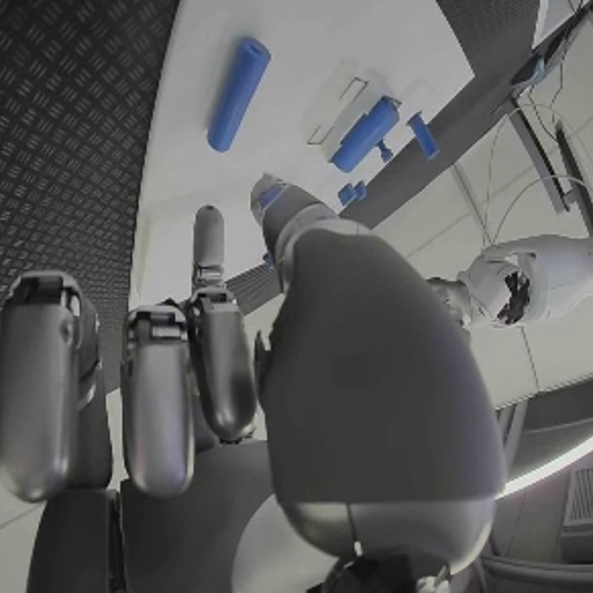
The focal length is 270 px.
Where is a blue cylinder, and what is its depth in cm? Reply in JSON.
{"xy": [249, 62], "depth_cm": 10.1}
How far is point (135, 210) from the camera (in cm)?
17.0
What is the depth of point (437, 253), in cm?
157.9
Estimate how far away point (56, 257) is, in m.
0.148
